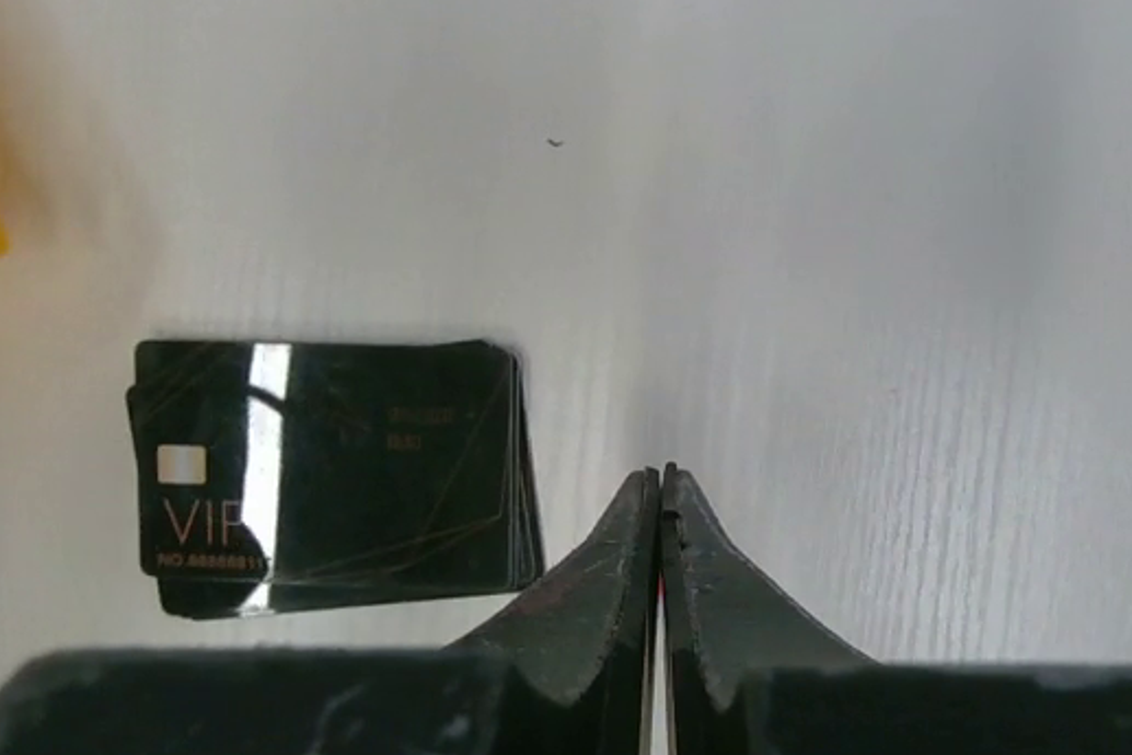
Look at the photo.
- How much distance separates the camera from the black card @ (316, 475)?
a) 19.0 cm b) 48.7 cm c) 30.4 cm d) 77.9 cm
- a
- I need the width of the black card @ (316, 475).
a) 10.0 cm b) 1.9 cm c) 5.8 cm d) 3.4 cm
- c
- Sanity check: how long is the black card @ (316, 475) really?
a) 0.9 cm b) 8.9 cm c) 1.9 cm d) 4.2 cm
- b
